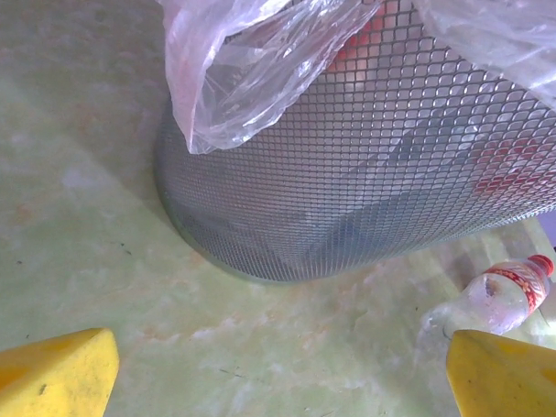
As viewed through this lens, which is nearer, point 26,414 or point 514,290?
point 26,414

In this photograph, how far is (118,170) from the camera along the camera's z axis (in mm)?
285

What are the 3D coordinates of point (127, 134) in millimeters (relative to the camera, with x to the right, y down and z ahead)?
(-126, -62, 301)

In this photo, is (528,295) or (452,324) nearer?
(452,324)

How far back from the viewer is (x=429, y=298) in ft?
1.292

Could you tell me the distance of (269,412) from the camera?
26.9 centimetres

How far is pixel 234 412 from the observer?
257 mm

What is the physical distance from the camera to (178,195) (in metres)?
0.267

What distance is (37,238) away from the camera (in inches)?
9.50

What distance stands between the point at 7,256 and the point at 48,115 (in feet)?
0.369

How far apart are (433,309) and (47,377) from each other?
0.350 metres

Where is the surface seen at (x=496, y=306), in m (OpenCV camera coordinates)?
(0.222, 0.099, 0.361)

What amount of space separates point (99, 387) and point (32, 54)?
30.4 centimetres

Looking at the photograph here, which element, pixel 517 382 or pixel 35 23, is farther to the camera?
pixel 35 23

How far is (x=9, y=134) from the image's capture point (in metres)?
0.258

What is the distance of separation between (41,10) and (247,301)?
302 millimetres

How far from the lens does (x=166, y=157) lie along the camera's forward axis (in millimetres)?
272

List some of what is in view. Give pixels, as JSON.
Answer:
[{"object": "liner bag", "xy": [233, 75]}]
